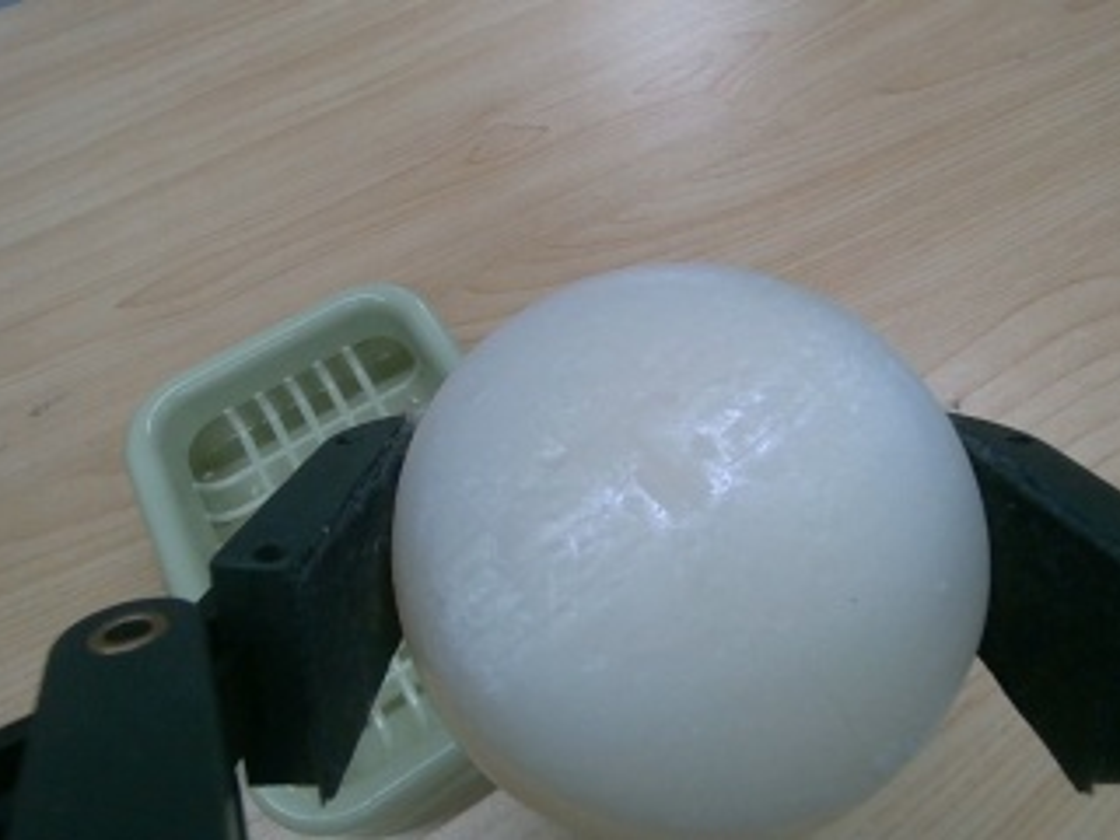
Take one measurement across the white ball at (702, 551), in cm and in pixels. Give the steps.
Actual size ~ 6.0 cm
Edges: (397, 551), (985, 551)
Size in pixels = 985 - 397 = 588 px
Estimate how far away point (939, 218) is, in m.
0.252
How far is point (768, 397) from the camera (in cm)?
7.5
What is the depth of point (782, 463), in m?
0.072
